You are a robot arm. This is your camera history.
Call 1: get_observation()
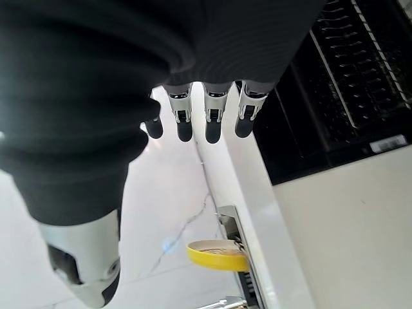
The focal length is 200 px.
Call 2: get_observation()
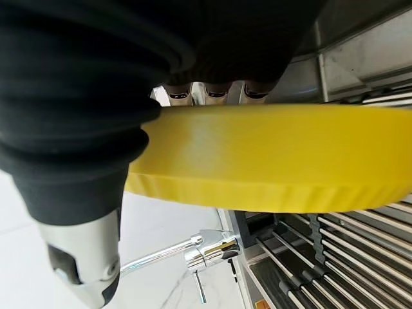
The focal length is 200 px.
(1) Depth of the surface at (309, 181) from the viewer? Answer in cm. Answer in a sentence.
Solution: Relative to the camera, the surface at (309, 181) sits at a depth of 8.4 centimeters.
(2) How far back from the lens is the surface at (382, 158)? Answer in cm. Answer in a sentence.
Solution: The surface at (382, 158) sits 8.2 centimeters from the camera.
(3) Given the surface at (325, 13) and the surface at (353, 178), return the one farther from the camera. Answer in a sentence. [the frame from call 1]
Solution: In terms of distance to the camera, between the surface at (325, 13) and the surface at (353, 178) the larger belongs to the surface at (325, 13).
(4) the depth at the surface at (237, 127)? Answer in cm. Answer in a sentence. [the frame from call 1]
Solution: Measured from the camera, the surface at (237, 127) is 16.6 centimeters away.
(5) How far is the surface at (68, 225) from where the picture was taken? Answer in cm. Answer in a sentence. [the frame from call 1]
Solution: Looking through the camera, the surface at (68, 225) is about 6.0 centimeters away.
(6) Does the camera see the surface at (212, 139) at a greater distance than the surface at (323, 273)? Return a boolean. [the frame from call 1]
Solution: False
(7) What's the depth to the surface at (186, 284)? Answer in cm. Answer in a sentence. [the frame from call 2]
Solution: Looking through the camera, the surface at (186, 284) is about 53.9 centimeters away.
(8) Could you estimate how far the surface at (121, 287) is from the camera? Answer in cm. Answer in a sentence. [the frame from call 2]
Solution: The scene depth at the surface at (121, 287) is 48.5 centimeters.
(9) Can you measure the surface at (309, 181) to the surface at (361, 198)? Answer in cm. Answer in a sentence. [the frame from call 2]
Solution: Taking depth into account, the surface at (309, 181) and the surface at (361, 198) are 2.8 centimeters apart.
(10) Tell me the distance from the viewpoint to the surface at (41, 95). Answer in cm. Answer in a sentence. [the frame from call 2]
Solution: Measured from the camera, the surface at (41, 95) is 4.5 centimeters away.
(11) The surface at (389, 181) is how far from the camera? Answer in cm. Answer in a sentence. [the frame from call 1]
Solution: From where the picture was taken, the surface at (389, 181) is about 29.3 centimeters away.
